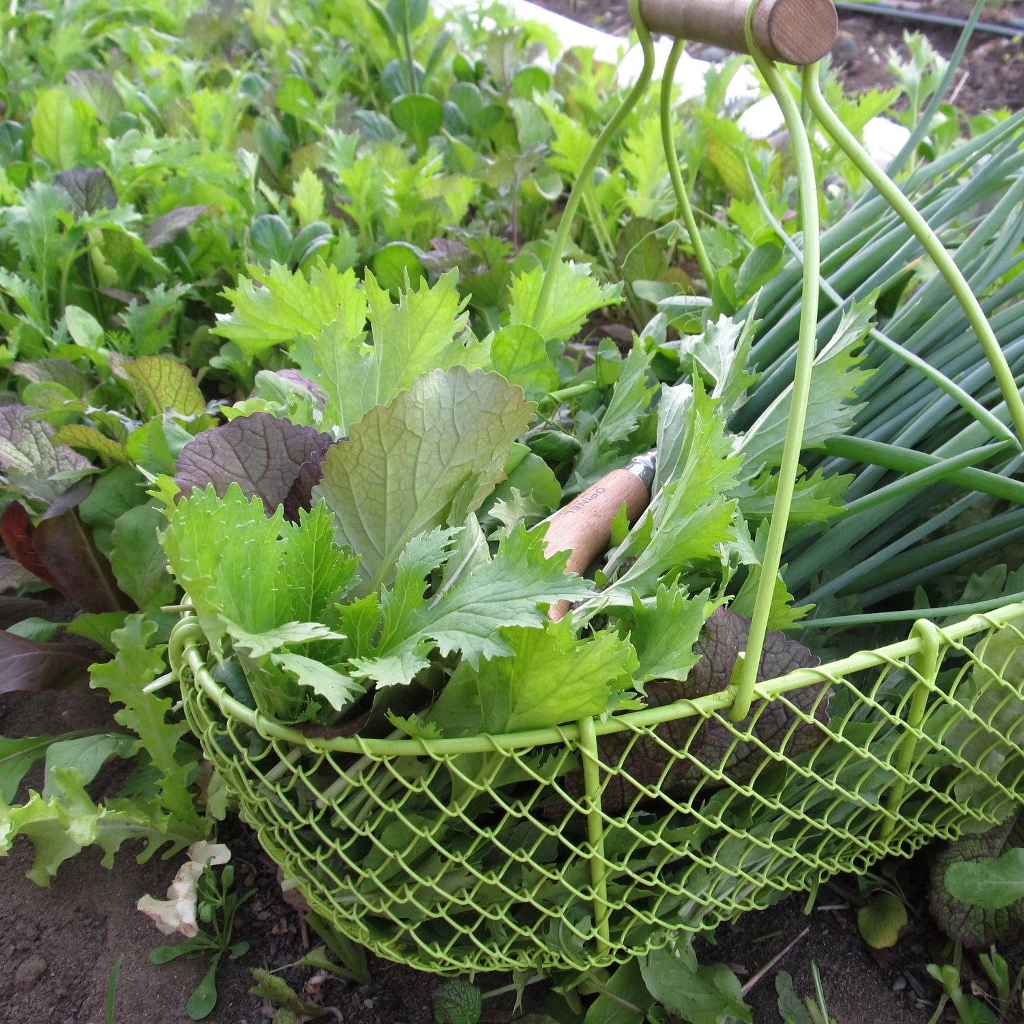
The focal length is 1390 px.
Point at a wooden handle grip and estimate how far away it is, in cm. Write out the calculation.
Position in the image: (592, 522)
Endpoints: (549, 616), (629, 471)
Size in the image = √((629 − 549)² + (616 − 471)²) = 166 px
True size ≈ 7.2 cm
Distance = focal length × true size ÷ size in the image = 1390 × 7.2 ÷ 166 = 60.3 cm
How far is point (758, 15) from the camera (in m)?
0.515
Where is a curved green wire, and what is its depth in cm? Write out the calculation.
Position in the image: (801, 374)
Endpoints: (745, 717), (755, 0)
Size in the image = √((755 − 745)² + (717 − 0)²) = 717 px
True size ≈ 26.8 cm
Distance = focal length × true size ÷ size in the image = 1390 × 26.8 ÷ 717 = 52.0 cm
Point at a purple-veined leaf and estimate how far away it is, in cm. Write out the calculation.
Position in the image: (256, 460)
Endpoints: (178, 460), (321, 460)
Size in the image = 321 − 178 = 143 px
True size ≈ 6.1 cm
Distance = focal length × true size ÷ size in the image = 1390 × 6.1 ÷ 143 = 59.3 cm
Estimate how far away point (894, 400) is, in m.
0.698
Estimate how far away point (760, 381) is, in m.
0.703
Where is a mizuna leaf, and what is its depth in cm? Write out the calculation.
Position in the image: (465, 604)
Endpoints: (352, 659), (567, 559)
Size in the image = √((567 − 352)² + (659 − 559)²) = 237 px
True size ≈ 9.1 cm
Distance = focal length × true size ÷ size in the image = 1390 × 9.1 ÷ 237 = 53.4 cm
